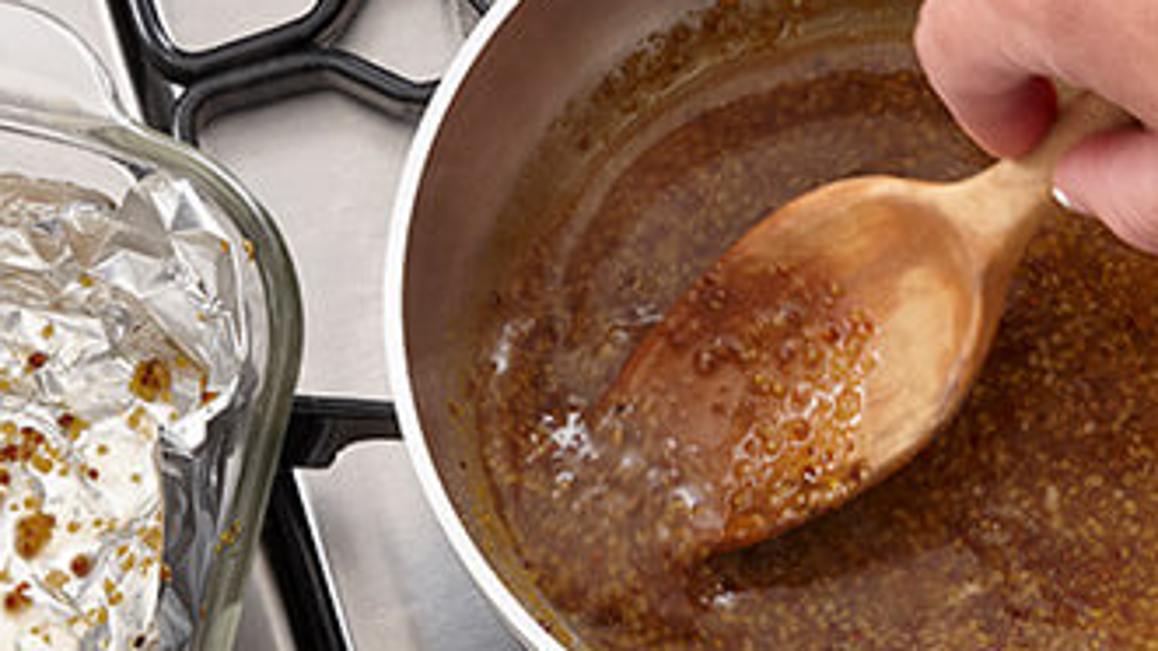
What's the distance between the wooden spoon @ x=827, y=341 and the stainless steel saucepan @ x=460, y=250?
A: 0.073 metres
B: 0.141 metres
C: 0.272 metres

A

